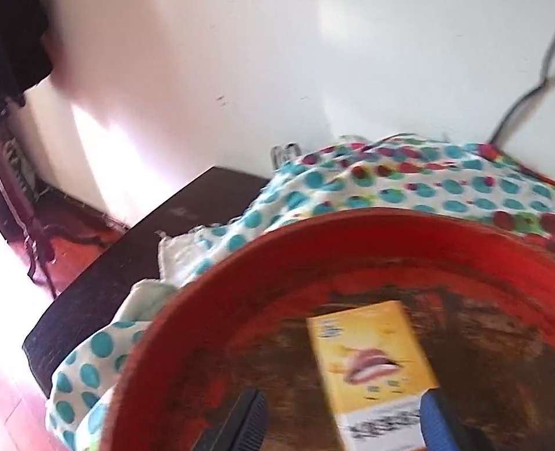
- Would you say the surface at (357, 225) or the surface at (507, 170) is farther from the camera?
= surface at (507, 170)
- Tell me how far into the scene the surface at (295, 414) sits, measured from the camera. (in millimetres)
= 172
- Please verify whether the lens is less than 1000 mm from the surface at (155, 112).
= yes
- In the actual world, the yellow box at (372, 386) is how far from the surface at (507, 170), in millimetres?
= 323
